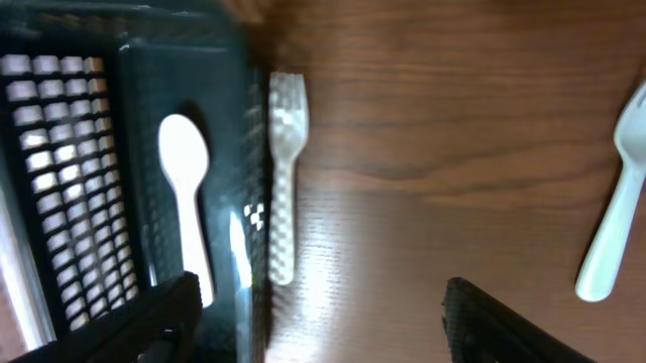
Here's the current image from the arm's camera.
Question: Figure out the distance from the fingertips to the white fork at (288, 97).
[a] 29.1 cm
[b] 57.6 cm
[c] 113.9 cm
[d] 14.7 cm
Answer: d

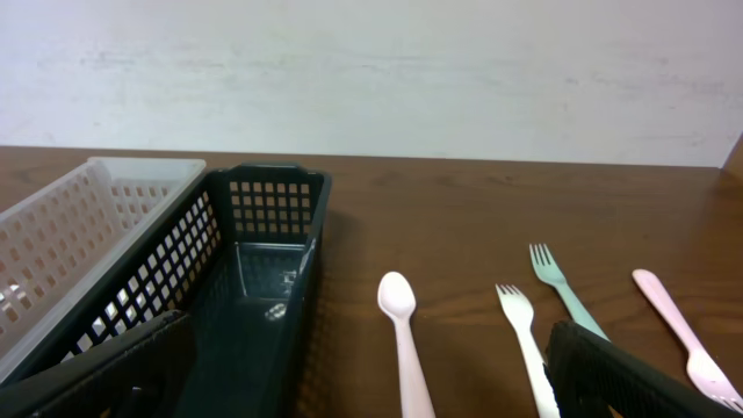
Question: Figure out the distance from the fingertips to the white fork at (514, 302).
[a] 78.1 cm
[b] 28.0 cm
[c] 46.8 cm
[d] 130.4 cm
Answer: b

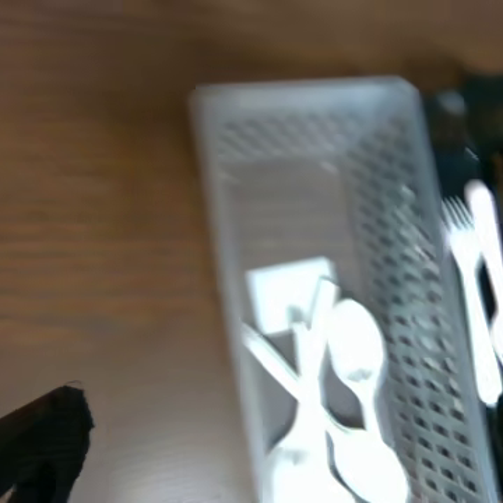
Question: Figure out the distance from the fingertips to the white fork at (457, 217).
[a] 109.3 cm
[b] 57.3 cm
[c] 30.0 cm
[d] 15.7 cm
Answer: c

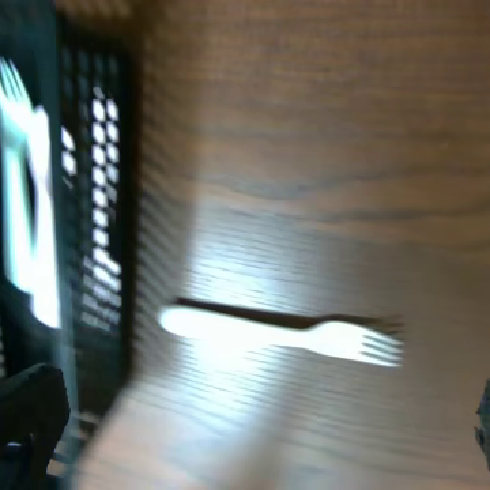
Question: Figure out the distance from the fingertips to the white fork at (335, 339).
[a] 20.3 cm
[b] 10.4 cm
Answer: a

